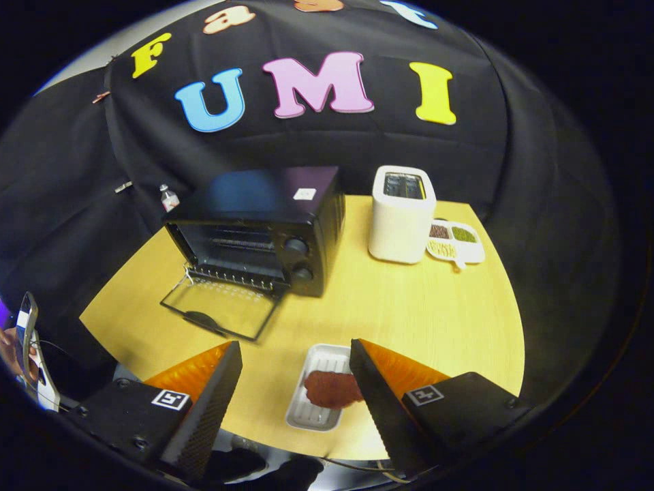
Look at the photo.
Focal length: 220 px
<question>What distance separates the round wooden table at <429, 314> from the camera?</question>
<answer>Roughly 356 mm.</answer>
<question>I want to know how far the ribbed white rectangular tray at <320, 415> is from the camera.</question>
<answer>Roughly 220 mm from the viewpoint.</answer>
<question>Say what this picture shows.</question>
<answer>A gripper's two jaws reach over a yellow tabletop holding kitchen appliances and a white tray with a reddish-brown item on it.</answer>
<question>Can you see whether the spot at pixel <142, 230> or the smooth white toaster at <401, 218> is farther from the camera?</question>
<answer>The spot at pixel <142, 230> sits farther back.</answer>
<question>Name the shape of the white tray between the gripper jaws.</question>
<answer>Rectangular with rounded corners</answer>
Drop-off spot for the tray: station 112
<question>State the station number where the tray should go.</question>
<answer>Station 112</answer>
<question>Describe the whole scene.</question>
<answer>A black toaster oven with its door open and a white pop-up toaster stand on a yellow tabletop, with a small divided white dish to the right. In front, a white tray holding a flat reddish-brown item lies between two gripper jaws with orange inner parts. Colourful letters are fixed to dark fabric behind the table.</answer>
